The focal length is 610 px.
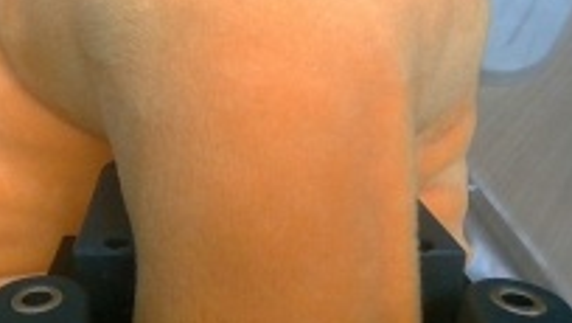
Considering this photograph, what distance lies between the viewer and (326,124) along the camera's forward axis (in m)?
0.068

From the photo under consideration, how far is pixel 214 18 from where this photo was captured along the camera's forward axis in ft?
0.216

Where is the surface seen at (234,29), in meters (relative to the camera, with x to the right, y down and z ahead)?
(-0.006, -0.014, 0.066)

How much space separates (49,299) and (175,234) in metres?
0.020

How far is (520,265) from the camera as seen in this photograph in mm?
354

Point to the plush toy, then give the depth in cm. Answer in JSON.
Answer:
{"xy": [264, 153], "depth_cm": 6.6}

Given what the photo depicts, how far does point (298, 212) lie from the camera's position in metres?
0.067

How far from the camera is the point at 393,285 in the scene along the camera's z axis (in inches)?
2.87

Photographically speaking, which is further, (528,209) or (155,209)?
(528,209)

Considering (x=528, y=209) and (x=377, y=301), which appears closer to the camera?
(x=377, y=301)

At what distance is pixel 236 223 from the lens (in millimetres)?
66

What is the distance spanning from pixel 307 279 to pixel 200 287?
12mm

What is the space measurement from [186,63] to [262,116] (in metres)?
0.010

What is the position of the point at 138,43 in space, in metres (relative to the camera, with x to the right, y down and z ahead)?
(-0.017, -0.013, 0.067)

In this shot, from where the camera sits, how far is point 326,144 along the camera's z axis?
6.8cm

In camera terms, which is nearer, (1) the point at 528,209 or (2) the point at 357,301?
(2) the point at 357,301

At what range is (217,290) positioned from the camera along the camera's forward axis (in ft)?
0.219
